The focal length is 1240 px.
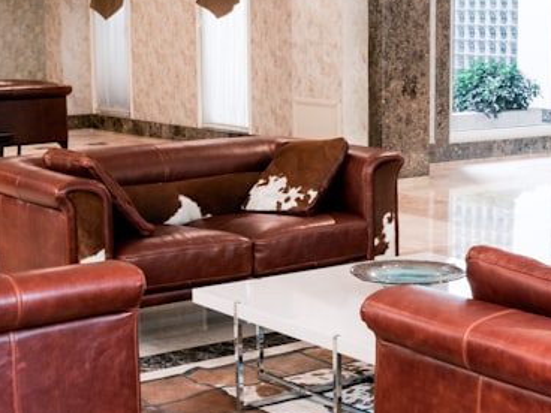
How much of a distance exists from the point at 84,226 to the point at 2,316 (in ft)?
6.95

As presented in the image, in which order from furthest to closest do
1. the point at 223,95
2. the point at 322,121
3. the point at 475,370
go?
the point at 223,95
the point at 322,121
the point at 475,370

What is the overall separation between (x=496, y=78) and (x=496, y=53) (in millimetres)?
728

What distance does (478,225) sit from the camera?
326 inches

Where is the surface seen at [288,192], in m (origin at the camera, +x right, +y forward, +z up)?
(0.06, 5.98, 0.07)

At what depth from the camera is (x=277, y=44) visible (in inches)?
461

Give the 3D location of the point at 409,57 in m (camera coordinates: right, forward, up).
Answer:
(1.13, 10.47, 1.25)

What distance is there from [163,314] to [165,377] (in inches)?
46.8

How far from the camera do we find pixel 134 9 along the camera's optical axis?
1397cm

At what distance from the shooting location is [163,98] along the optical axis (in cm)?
1358

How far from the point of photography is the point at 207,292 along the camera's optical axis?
467 cm

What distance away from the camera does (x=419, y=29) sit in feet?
34.5

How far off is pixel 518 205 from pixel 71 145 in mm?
5498

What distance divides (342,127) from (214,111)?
2.68m

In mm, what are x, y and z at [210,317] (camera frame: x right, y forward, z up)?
(-308, 5918, -532)

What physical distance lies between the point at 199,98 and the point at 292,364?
26.9 feet

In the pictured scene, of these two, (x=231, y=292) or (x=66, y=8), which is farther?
(x=66, y=8)

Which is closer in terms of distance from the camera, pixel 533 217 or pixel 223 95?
pixel 533 217

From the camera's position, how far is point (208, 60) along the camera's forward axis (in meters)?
12.8

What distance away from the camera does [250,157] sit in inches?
247

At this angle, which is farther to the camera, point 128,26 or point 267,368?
point 128,26

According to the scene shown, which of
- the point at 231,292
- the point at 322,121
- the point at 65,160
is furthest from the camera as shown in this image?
the point at 322,121

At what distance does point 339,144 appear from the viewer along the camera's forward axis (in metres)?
6.03
